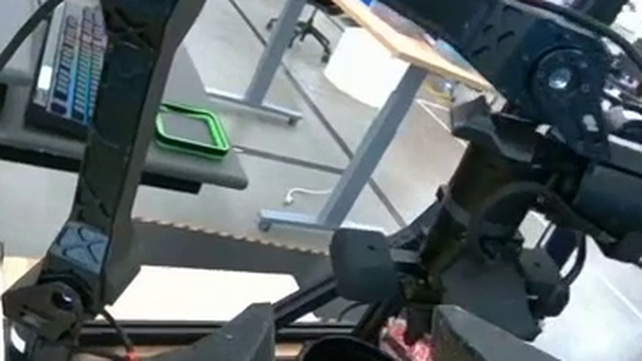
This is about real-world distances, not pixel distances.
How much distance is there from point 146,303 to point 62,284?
0.719 feet

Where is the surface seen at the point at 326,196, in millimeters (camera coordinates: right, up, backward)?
(25, -89, -3054)

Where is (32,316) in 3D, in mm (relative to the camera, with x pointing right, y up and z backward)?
(-234, -109, -445)

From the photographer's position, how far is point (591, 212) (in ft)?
1.215

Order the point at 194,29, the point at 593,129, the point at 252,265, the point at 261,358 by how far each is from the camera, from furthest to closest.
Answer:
the point at 194,29 > the point at 252,265 > the point at 593,129 > the point at 261,358

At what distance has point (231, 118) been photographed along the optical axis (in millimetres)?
3328

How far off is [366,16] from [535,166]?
75.00 inches

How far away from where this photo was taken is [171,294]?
67.0 cm

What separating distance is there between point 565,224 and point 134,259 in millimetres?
338

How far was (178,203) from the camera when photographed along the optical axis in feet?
7.919

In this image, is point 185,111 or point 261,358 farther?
point 185,111

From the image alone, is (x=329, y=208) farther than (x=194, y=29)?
No

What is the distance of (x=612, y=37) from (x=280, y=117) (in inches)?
129.43

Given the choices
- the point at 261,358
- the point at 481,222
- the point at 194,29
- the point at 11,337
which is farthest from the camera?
the point at 194,29

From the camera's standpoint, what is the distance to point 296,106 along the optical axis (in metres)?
3.880

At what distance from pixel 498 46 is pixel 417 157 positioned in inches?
148.00

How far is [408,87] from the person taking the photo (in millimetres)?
2356

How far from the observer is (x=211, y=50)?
3.876 metres

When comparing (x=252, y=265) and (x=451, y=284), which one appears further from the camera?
(x=252, y=265)

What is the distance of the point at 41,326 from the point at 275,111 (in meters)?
3.145

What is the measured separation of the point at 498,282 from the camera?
0.388m

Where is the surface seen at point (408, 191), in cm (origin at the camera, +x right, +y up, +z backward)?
(53.3, -7.1, -351.6)

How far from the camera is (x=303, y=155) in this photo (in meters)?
3.333
